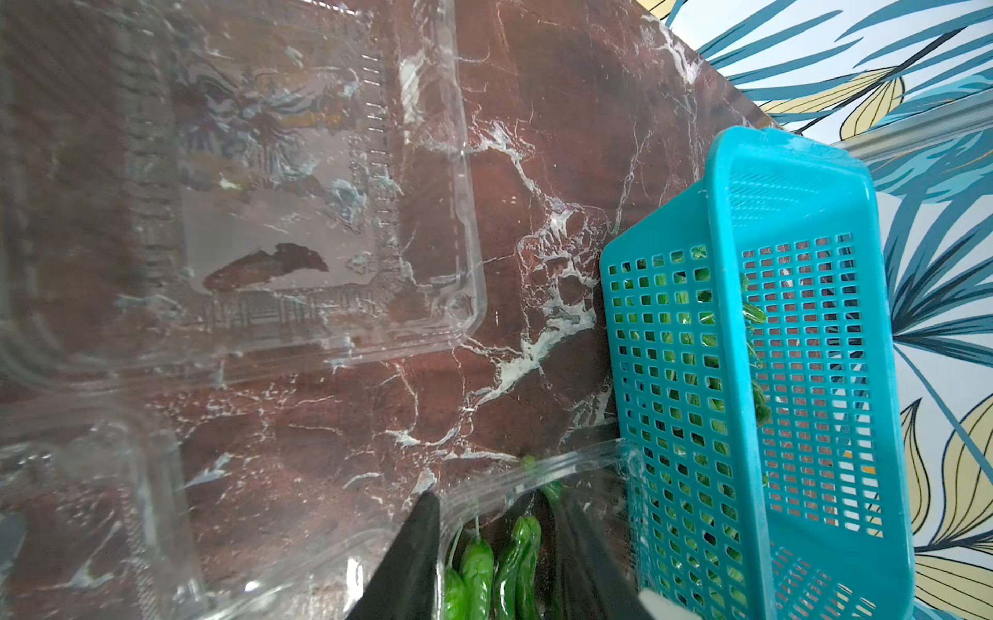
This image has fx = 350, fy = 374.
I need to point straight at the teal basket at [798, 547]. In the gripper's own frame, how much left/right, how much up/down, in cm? Shift 27.9 cm to the right and 24.1 cm down.
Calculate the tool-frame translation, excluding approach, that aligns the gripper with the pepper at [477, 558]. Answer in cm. To line the gripper up with the pepper at [477, 558] in its own frame, it should move 1.0 cm to the left and 11.1 cm down.
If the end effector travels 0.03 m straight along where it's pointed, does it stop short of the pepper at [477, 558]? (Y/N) Y.
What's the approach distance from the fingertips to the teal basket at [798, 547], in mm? About 129 mm.
